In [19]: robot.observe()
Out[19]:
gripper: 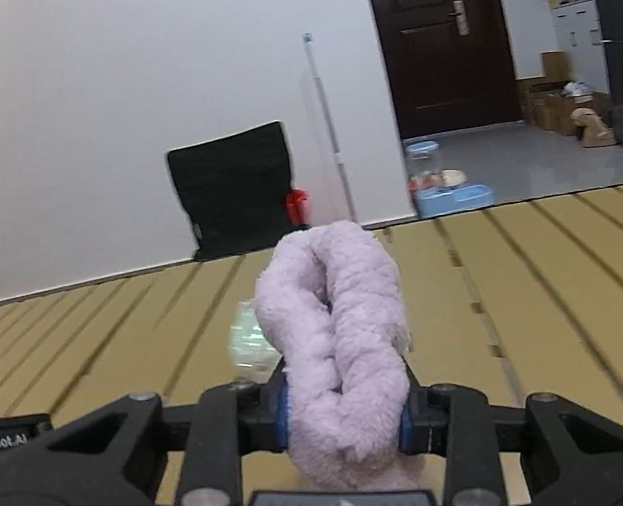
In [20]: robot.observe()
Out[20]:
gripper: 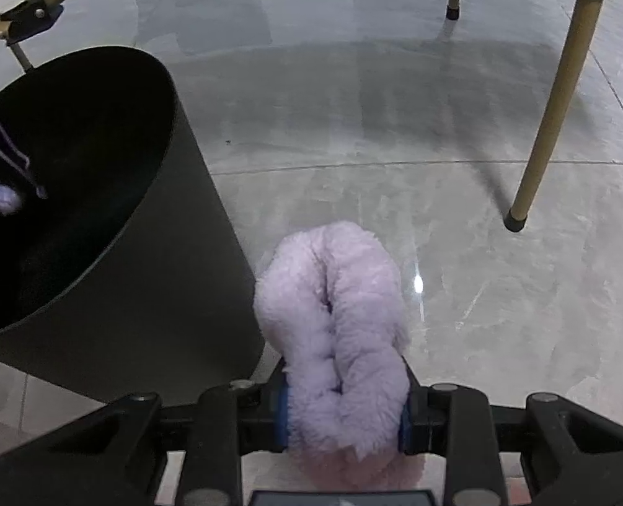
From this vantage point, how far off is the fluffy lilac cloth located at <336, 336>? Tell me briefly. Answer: 12.0 cm.
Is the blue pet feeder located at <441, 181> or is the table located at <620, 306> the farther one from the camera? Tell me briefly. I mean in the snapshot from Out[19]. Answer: It would be the blue pet feeder.
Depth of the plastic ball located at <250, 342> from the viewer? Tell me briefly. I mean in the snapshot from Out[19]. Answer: 27.9 cm, roughly.
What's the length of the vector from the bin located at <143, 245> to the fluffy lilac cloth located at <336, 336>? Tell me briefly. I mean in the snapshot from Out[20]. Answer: It's about 12.9 cm.
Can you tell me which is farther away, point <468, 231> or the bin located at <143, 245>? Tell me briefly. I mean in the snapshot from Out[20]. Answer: Point <468, 231> is more distant.
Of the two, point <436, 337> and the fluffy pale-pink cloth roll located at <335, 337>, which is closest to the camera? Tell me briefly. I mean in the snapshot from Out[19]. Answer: The fluffy pale-pink cloth roll located at <335, 337>, it seems.
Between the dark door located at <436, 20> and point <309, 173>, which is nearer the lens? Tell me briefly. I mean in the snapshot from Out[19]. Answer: The nearer one is point <309, 173>.
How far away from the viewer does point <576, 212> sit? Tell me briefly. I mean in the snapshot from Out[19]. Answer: Roughly 44.6 cm from the viewpoint.
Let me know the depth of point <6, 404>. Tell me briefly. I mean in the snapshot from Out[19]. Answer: It's about 36.0 cm away.
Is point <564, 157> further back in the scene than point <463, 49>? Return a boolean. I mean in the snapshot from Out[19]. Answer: False
